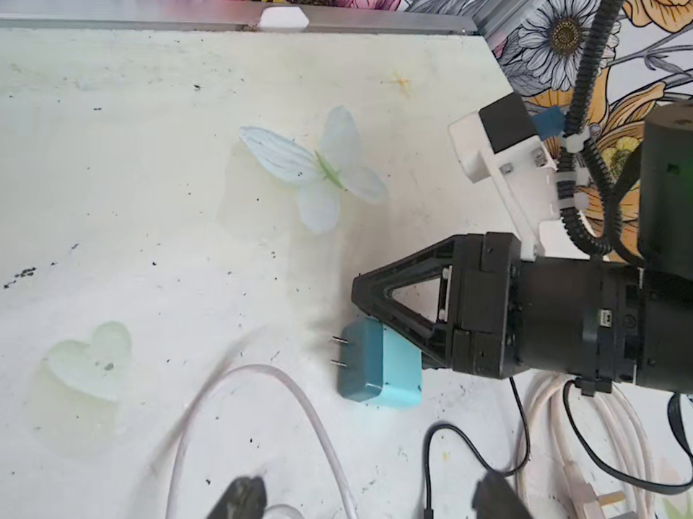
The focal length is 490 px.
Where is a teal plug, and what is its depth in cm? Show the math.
Location: (377, 370)
Edge pixels: (338, 361), (421, 363)
Span in the image = sqrt((421 - 338)^2 + (363 - 361)^2) = 83 px
Actual span ≈ 4.9 cm
Depth = focal length * actual span / span in the image = 490 * 4.9 / 83 = 28.9 cm
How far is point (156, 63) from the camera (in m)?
0.301
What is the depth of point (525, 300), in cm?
24.4
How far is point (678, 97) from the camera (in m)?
0.550
